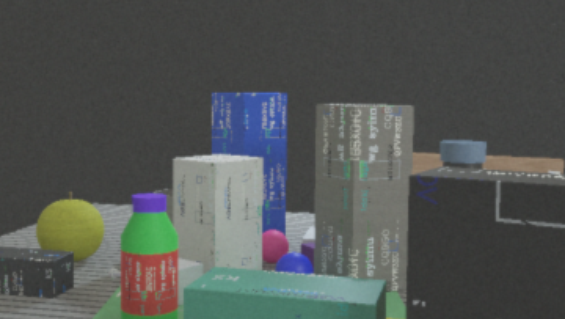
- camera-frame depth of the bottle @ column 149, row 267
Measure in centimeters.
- Around 63.0 centimeters.
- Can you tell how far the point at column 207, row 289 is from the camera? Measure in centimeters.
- Around 50.0 centimeters.
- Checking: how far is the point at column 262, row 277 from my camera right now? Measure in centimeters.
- Around 53.5 centimeters.
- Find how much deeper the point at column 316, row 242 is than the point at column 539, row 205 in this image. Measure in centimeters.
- Around 41.4 centimeters.
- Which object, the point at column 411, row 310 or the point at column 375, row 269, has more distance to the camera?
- The point at column 375, row 269.
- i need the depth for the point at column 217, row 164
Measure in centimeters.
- Around 75.3 centimeters.
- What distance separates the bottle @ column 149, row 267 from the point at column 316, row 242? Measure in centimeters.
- Around 24.1 centimeters.
